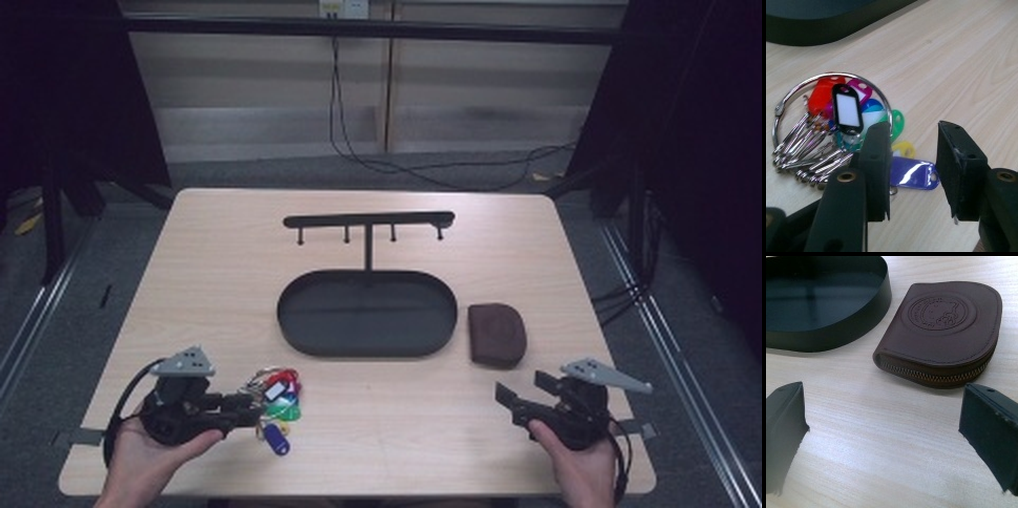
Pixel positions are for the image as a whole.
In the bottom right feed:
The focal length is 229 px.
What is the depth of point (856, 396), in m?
0.193
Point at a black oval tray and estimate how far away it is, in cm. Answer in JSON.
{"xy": [797, 335], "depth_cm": 22.4}
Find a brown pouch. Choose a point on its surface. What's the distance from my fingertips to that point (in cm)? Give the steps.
Where the fingertips would meet: at (880, 395), depth ~ 11.2 cm
Brown pouch: at (942, 335), depth ~ 17.5 cm
Forward = object depth - fingertip depth = 17.5 - 11.2 = 6.3 cm
Right of the fingertips ~ 5.2 cm
Down from the fingertips ~ -4.2 cm
Total distance = sqrt(forward**2 + right**2 + down**2) = sqrt(6.3**2 + 5.2**2 + (-4.2)**2) = 9.2 cm
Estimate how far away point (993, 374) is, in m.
0.175
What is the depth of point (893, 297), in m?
0.263
